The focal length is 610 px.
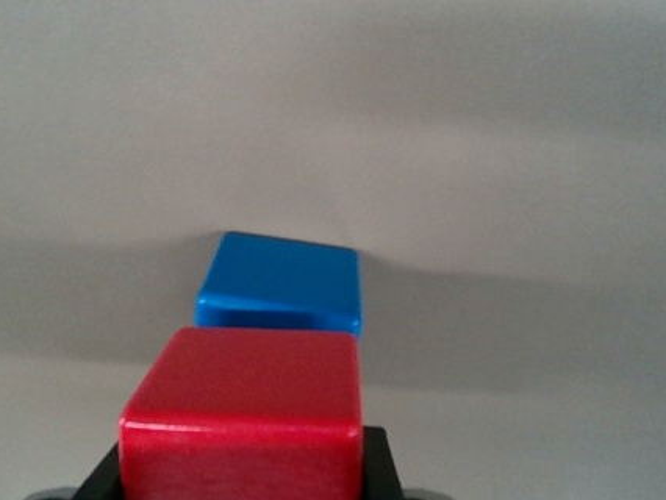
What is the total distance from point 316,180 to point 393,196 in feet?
0.090

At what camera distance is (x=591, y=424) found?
0.837ft

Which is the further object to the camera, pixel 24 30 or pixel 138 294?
pixel 138 294

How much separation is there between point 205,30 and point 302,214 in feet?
0.229

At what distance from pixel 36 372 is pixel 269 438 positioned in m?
0.165

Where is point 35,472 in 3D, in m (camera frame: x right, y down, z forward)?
(-0.137, 0.102, 0.269)

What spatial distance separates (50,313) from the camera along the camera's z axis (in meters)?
0.233

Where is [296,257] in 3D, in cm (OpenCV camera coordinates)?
(-1.3, 0.2, 21.1)

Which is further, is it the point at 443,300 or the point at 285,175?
the point at 443,300

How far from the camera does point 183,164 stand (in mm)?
208

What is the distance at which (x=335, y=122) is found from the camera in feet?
0.662

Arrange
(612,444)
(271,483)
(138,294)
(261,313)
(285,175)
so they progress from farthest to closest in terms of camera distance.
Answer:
(612,444), (138,294), (285,175), (261,313), (271,483)

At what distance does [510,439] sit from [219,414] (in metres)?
0.171

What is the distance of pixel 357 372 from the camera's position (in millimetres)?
150

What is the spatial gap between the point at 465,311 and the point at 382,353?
36 millimetres

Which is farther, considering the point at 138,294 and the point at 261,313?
the point at 138,294

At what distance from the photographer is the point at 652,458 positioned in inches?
10.34

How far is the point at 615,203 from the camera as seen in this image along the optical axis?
0.214m

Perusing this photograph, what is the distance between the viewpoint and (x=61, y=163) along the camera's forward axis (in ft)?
0.680

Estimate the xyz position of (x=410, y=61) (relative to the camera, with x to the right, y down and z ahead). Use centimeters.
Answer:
(2.4, -6.0, 19.3)

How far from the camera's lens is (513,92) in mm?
198

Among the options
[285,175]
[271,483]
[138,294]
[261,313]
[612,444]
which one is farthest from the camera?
[612,444]

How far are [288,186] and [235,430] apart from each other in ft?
0.347
